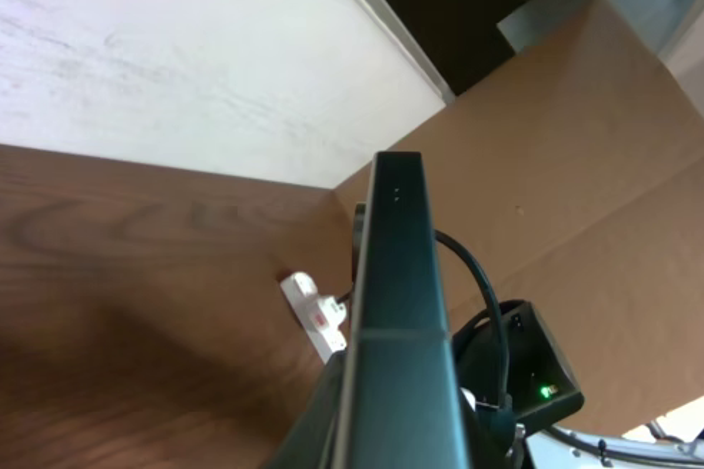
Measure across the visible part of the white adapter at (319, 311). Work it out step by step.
True span ≈ 6.9 cm
Opposite edges: (300, 323), (336, 302)
Span in pixels = sqrt((336 - 300)^2 + (323 - 302)^2) = 42 px
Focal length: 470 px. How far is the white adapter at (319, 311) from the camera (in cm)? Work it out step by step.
Distance from the camera = focal length * true span / span in pixels = 470 * 6.9 / 42 = 77.2 cm
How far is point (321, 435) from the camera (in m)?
0.068
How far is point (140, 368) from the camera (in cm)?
45.5
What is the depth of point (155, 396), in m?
0.450
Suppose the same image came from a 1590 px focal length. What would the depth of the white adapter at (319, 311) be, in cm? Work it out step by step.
Distance from the camera = focal length * true span / span in pixels = 1590 * 6.9 / 42 = 261.2 cm
